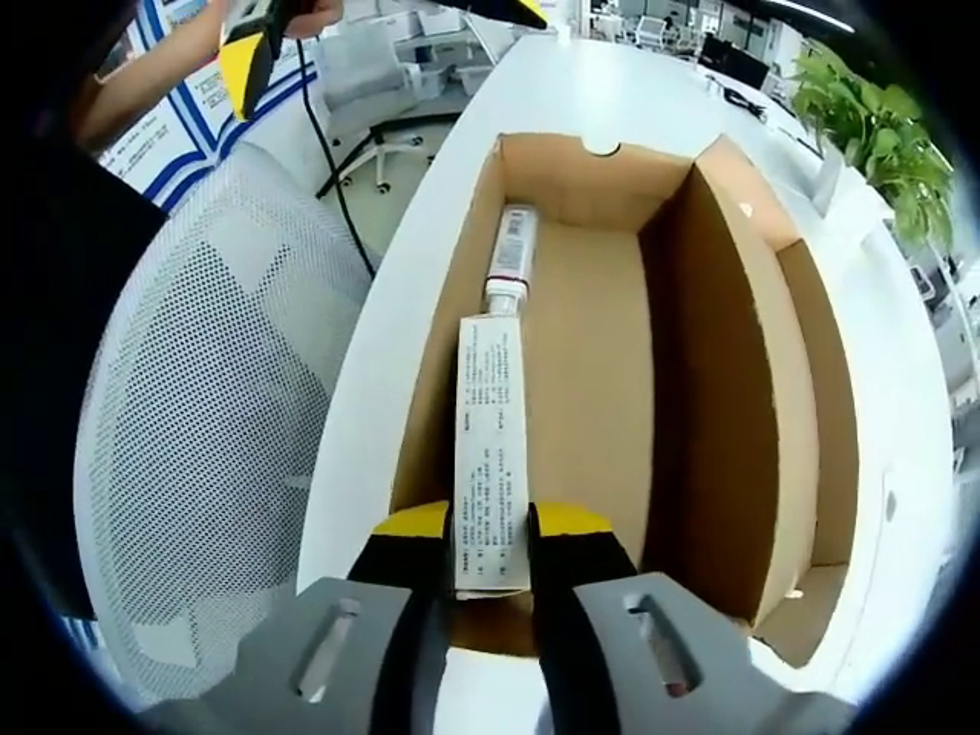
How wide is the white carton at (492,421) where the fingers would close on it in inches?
1.1 inches

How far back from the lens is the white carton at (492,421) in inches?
5.1 inches

